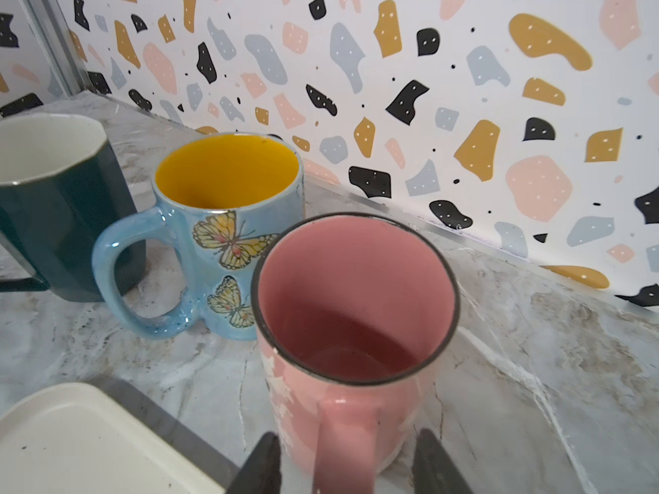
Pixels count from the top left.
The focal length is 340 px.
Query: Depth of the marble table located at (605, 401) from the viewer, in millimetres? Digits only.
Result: 227
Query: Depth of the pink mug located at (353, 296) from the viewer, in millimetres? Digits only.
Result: 188
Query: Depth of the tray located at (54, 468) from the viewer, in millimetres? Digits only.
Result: 194
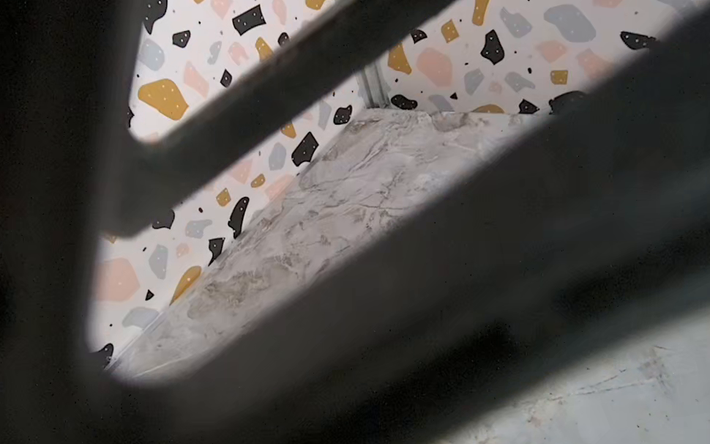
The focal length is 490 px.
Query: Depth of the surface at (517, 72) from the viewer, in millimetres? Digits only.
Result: 706
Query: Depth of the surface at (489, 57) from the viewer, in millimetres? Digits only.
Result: 713
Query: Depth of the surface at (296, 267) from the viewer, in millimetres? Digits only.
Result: 555
